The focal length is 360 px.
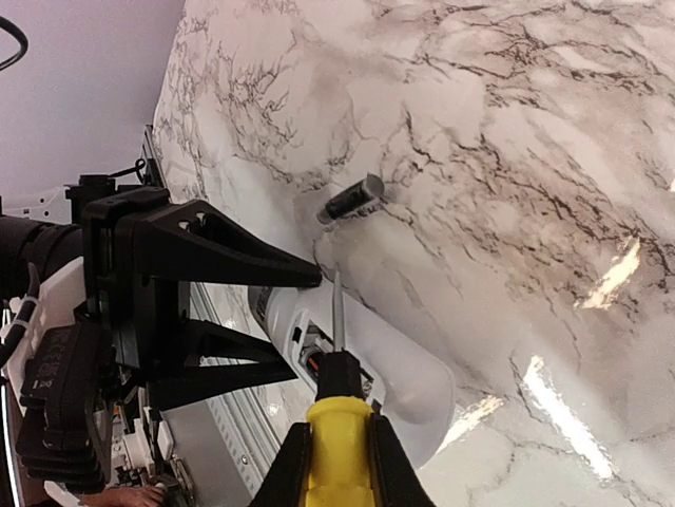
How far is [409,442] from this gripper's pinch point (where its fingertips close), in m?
0.025

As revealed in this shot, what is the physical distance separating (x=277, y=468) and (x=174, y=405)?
0.109 metres

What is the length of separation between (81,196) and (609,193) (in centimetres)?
53.3

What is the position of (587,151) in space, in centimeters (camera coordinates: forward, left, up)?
(9.5, -8.4, 3.2)

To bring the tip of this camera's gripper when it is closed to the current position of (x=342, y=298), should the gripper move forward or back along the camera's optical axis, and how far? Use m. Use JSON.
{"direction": "forward", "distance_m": 0.049}

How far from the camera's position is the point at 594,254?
3.76 inches

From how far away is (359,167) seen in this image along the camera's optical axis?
179 millimetres

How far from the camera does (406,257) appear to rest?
159 mm

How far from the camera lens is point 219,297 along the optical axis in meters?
0.336

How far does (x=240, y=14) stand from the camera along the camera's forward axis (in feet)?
0.942

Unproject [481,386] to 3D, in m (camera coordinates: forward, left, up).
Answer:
(0.130, -0.061, -0.054)

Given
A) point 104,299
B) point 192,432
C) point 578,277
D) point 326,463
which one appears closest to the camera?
point 326,463

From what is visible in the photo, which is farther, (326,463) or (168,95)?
(168,95)

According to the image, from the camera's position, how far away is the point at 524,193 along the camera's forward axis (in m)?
0.114

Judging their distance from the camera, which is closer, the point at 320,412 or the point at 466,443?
the point at 320,412

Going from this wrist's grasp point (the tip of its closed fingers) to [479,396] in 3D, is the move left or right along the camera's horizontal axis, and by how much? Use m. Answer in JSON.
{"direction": "right", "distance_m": 0.058}

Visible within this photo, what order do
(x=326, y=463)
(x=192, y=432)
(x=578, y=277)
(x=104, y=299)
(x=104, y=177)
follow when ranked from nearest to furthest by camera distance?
(x=326, y=463)
(x=578, y=277)
(x=104, y=299)
(x=104, y=177)
(x=192, y=432)

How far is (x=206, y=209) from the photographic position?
175 millimetres

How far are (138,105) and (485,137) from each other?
2.188ft

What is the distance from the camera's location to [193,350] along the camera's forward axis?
0.176 metres

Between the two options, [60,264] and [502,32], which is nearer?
[502,32]

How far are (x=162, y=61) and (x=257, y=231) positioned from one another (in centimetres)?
49.5

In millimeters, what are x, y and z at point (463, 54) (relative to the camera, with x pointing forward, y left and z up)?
(127, -55, 80)

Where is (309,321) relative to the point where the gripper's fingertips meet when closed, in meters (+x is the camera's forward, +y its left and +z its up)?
(0.056, 0.010, 0.022)

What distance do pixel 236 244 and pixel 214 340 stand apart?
5.9cm

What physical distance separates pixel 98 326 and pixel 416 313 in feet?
0.418

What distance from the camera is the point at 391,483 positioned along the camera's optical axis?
6.2cm
